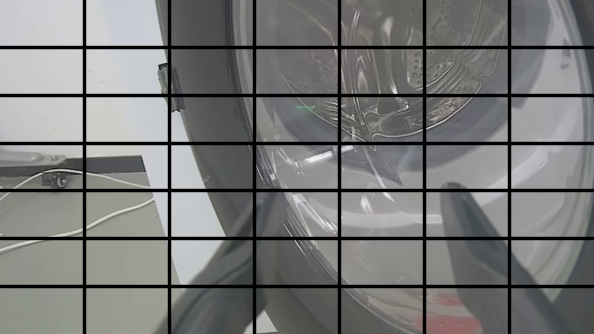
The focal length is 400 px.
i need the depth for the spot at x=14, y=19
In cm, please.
Maybe 102.3 centimetres.

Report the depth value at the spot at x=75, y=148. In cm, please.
119.6 centimetres.

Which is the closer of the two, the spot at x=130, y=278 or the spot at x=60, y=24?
That's the spot at x=130, y=278.

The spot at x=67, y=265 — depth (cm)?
Its depth is about 91.1 centimetres.

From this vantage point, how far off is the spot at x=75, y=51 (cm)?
The spot at x=75, y=51 sits about 105.7 centimetres away.

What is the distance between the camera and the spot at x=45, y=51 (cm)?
Depth: 106.0 centimetres.

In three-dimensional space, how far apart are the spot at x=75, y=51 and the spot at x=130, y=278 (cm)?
Around 57.1 centimetres, point to point.

